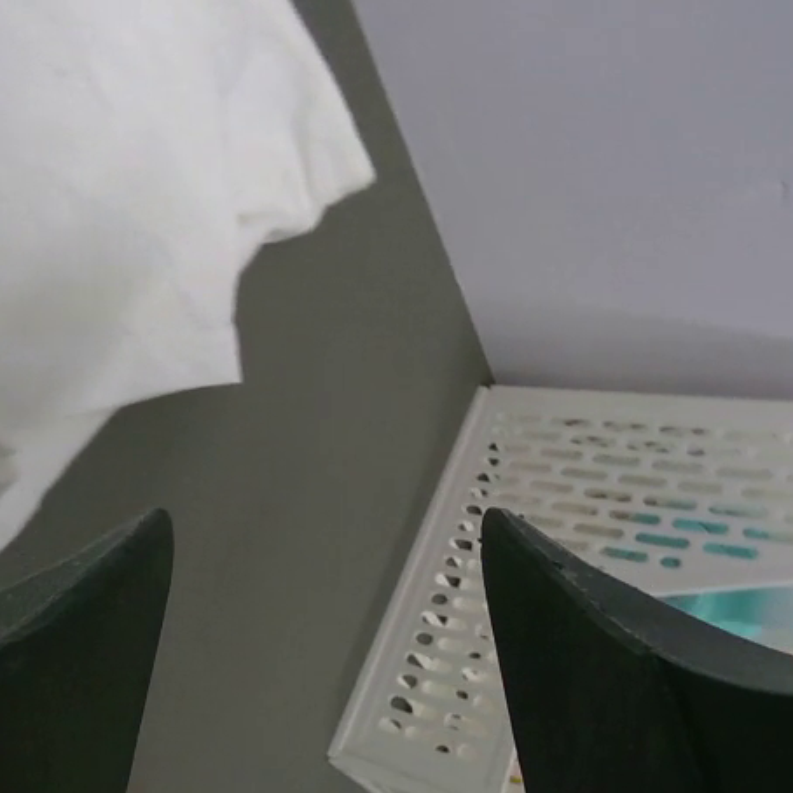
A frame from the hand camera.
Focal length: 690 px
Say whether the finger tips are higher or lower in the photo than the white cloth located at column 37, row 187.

lower

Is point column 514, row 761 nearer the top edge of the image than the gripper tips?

no

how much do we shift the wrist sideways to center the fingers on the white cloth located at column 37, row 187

8.2cm to the left

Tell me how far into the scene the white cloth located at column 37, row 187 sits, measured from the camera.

19.2cm

